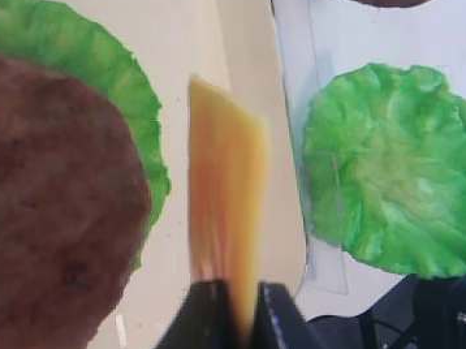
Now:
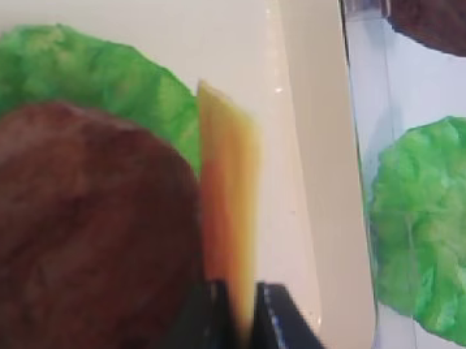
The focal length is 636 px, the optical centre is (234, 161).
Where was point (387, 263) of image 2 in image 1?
[318, 200]
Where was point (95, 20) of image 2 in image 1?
out of view
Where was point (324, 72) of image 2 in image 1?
[252, 24]
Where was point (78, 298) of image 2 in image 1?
[20, 227]
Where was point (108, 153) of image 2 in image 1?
[41, 99]
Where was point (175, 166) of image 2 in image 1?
[104, 110]
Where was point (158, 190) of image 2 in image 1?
[89, 133]
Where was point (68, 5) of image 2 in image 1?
out of view
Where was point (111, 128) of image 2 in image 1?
[42, 77]
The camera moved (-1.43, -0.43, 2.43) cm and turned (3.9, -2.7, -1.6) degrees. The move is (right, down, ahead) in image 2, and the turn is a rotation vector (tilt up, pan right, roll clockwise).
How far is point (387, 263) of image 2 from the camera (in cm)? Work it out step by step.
Same point in image 1: (318, 200)
Lens distortion: small
Corrected for the turn = (318, 200) rotated by (-3.9, 2.7, 1.6) degrees = (348, 247)
Disparity in x = 348 - 387 = -39 px
Pixels from centre = 348 - 234 = 114 px
Depth = (focal length × move right - pixels from centre × move ahead) / disparity = (636 × (-1.43) - 114 × 2.43) / (-39) = (-909.48 - 277.02) / (-39) = -1186.5 / (-39) = 30.4 cm
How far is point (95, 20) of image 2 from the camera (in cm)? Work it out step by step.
Same point in image 1: out of view, so can't triangulate
Depth ≈ 20.5 cm
